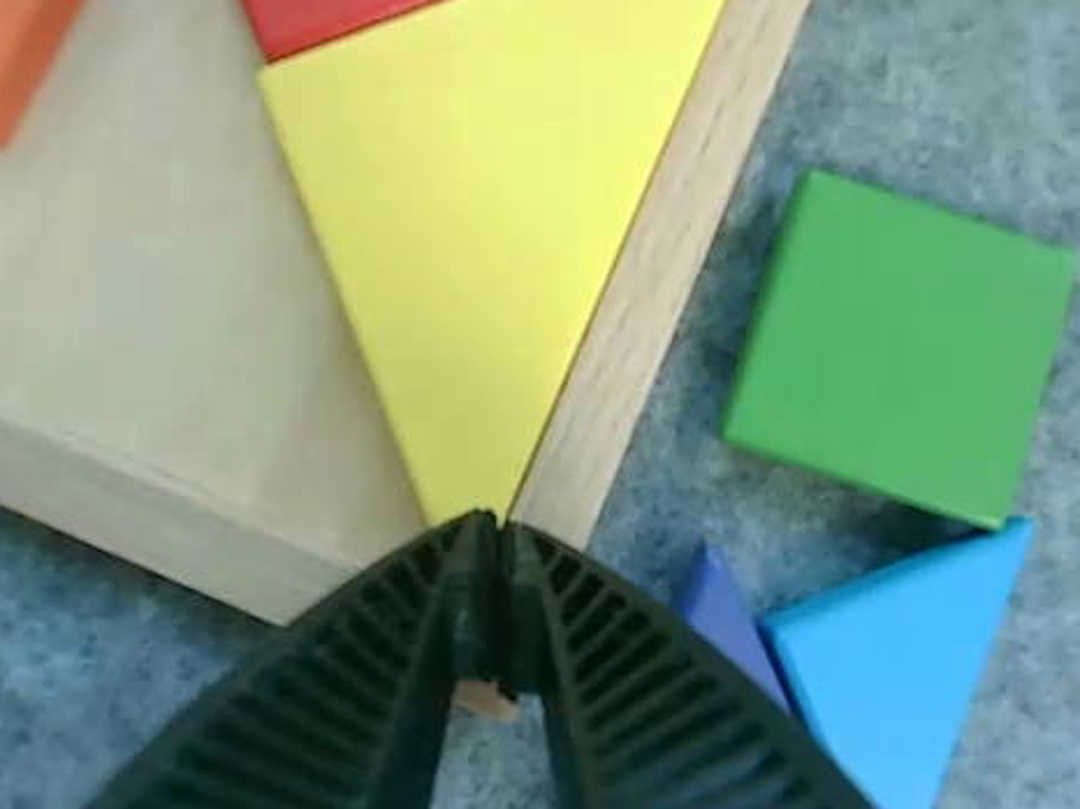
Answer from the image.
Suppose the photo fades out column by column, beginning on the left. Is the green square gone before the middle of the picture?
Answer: no
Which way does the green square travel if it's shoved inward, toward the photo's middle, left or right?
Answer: left
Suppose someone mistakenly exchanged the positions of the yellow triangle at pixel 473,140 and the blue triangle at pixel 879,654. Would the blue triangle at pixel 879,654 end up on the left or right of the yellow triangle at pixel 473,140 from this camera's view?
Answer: left
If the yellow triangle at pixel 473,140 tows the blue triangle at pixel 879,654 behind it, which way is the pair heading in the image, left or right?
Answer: left
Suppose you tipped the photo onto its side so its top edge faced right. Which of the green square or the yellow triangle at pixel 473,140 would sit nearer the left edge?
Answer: the green square
